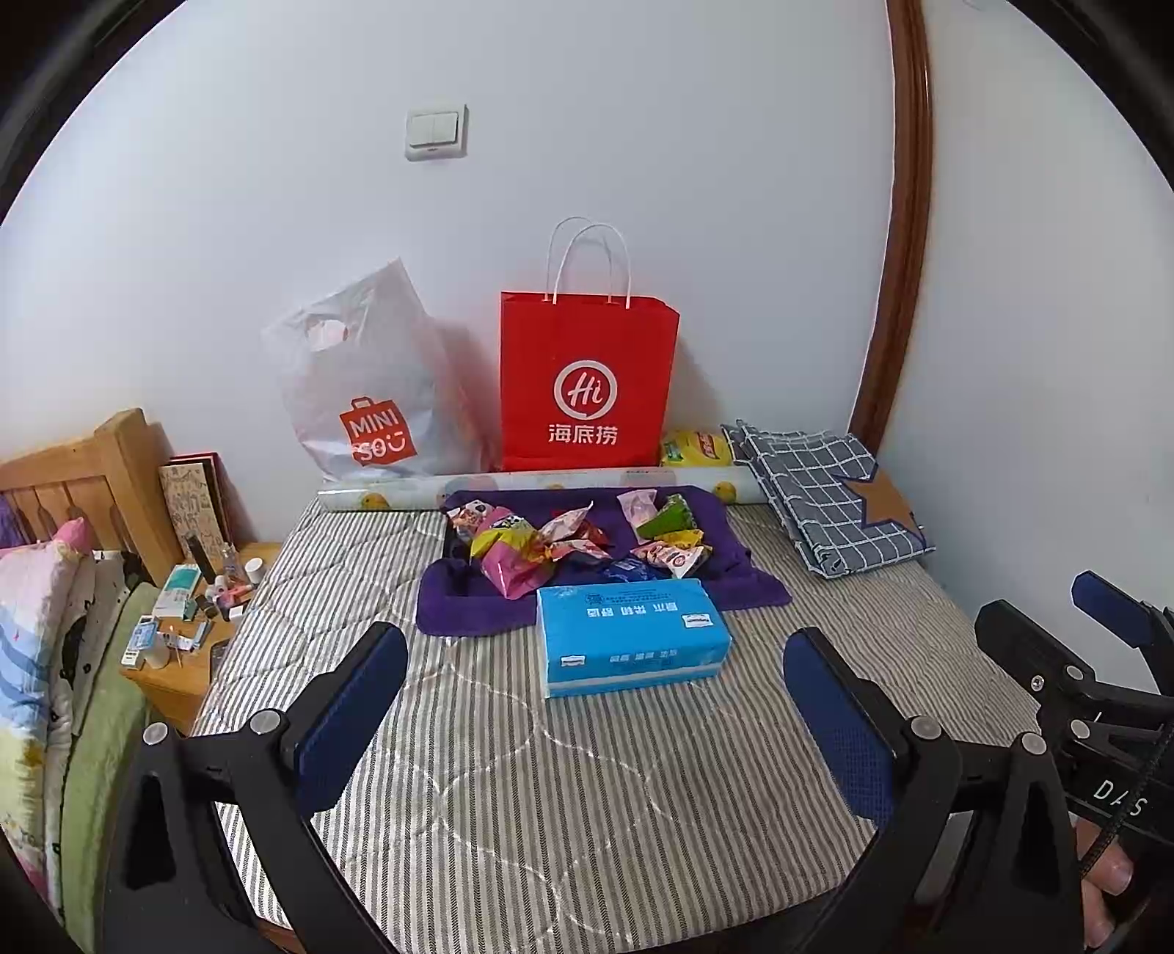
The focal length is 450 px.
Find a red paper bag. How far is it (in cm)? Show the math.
Location: (588, 382)
Endpoints: (500, 346), (674, 346)
Size in pixels = 674 − 500 = 174 px
Real size ≈ 22.8 cm
Distance = focal length × real size ÷ size in pixels = 450 × 22.8 ÷ 174 = 59.0 cm
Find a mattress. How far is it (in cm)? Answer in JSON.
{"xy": [602, 793], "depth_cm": 28.1}
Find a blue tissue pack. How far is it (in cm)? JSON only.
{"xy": [632, 635], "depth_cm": 35.1}
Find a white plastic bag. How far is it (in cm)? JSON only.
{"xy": [367, 382], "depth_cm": 49.4}
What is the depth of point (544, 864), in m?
0.227
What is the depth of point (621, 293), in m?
0.635
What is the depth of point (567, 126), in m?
0.479
